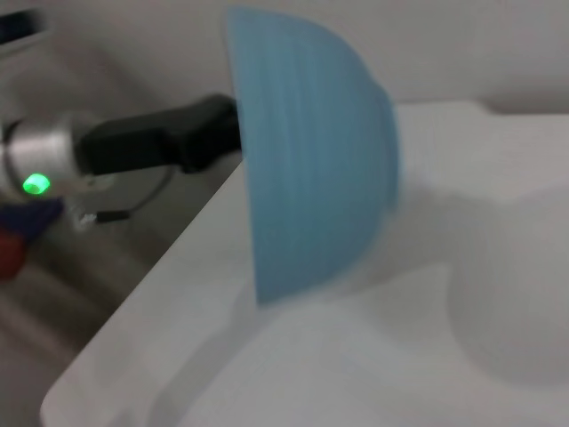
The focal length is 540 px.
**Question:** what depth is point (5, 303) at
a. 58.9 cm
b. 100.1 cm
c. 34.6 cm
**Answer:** b. 100.1 cm

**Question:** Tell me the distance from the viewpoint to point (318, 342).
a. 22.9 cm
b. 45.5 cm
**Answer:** b. 45.5 cm

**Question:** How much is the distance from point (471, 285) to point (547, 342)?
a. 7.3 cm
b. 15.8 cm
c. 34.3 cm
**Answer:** a. 7.3 cm

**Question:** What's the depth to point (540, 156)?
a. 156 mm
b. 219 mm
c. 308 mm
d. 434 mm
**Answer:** d. 434 mm

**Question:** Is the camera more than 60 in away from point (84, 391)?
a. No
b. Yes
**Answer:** a. No

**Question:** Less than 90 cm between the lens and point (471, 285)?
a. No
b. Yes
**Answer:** b. Yes

